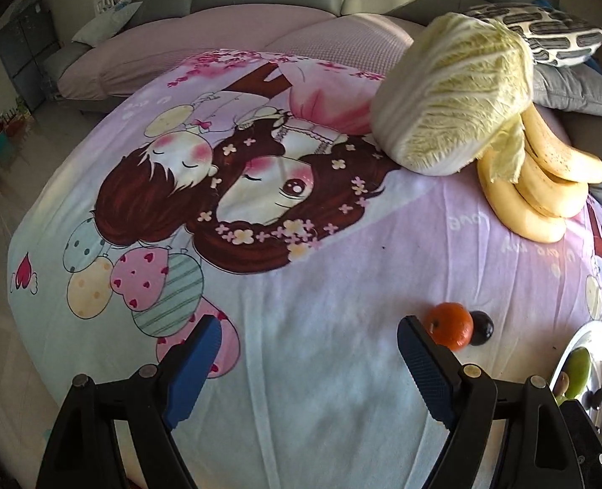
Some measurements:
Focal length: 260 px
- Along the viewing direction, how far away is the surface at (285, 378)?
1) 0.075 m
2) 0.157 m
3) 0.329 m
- 2
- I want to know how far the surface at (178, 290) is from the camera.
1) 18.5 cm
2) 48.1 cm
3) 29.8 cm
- 1
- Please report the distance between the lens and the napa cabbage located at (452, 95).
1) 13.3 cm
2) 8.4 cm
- 1
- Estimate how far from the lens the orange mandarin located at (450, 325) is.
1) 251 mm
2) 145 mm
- 2
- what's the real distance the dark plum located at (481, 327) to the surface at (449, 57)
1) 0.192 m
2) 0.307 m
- 1
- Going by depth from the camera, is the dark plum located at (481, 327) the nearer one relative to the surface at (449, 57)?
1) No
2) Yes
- 1
